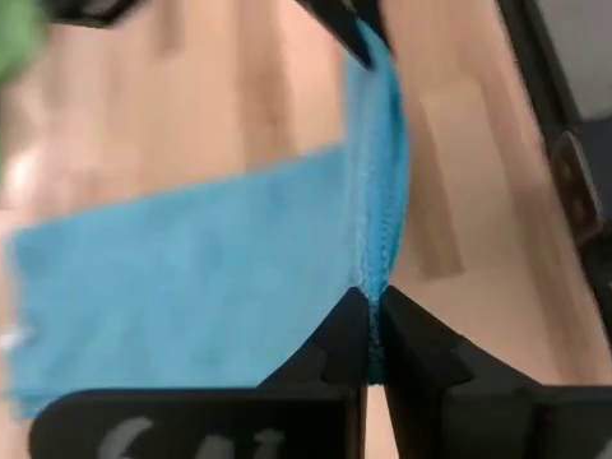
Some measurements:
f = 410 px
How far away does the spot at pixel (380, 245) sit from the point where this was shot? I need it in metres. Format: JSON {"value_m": 0.110}
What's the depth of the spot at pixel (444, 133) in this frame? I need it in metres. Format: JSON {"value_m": 0.236}
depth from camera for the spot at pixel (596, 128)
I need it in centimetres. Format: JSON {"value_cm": 15.5}
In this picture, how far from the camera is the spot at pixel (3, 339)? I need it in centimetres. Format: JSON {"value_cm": 35.5}
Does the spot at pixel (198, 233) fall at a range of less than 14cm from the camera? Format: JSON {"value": false}
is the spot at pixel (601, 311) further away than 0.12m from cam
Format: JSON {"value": true}
